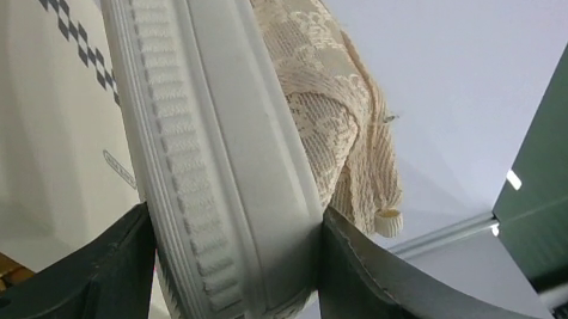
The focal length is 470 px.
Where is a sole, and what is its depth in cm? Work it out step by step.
Position in the image: (226, 183)
Endpoints: (124, 116), (276, 80)
Size in pixels = √((276 − 124)² + (116 − 80)²) = 156 px
True size ≈ 4.2 cm
Depth = focal length × true size ÷ size in pixels = 470 × 4.2 ÷ 156 = 12.7 cm
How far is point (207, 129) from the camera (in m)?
0.121
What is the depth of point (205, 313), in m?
0.116
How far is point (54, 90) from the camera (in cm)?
23.0
